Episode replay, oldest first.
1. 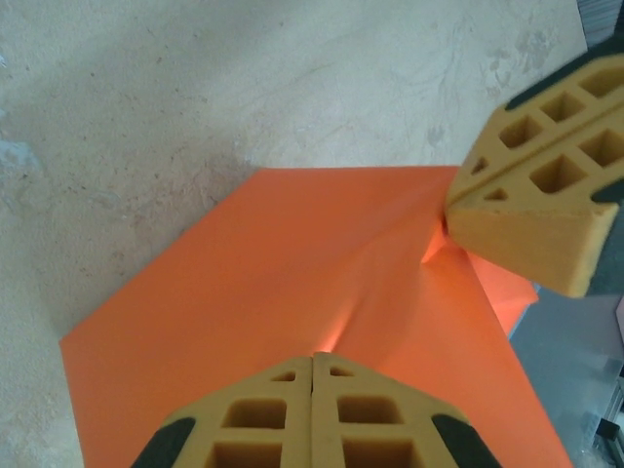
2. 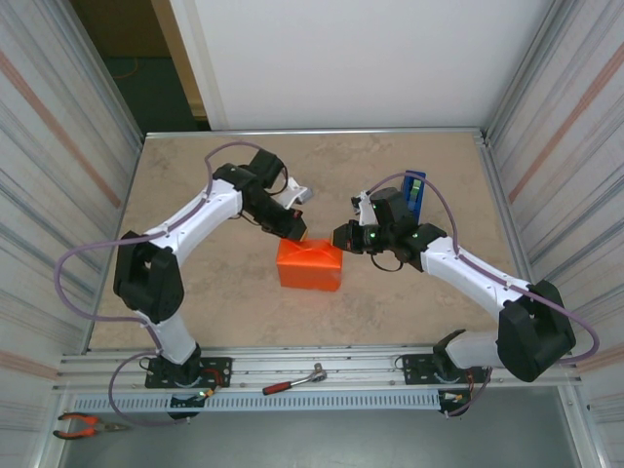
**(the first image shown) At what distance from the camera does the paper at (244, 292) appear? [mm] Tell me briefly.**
Around 139 mm.

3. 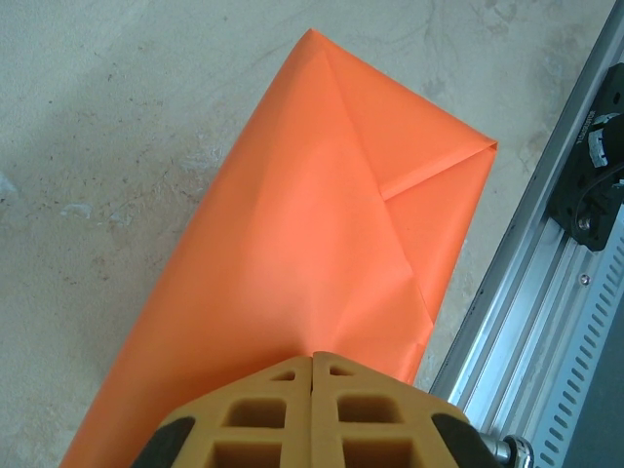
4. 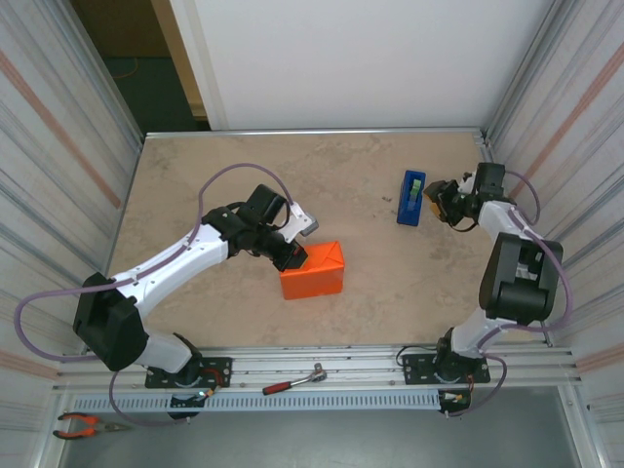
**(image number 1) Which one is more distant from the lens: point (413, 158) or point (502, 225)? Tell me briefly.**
point (413, 158)

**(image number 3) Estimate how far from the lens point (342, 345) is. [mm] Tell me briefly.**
I'd estimate 94 mm.

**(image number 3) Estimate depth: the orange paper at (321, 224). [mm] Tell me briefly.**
The camera is 94 mm from the orange paper at (321, 224).

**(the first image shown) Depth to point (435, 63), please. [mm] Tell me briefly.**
About 334 mm from the camera.

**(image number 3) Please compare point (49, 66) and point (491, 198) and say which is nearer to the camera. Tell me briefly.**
point (49, 66)

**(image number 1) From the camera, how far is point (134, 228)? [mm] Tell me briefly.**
The depth is 209 mm.

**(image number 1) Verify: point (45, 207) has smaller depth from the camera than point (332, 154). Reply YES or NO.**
YES

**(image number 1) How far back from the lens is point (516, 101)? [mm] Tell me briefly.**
114 mm or so.

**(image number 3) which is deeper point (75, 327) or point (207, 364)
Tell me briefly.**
point (75, 327)

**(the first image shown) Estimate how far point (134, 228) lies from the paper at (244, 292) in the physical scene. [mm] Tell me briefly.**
approx 104 mm

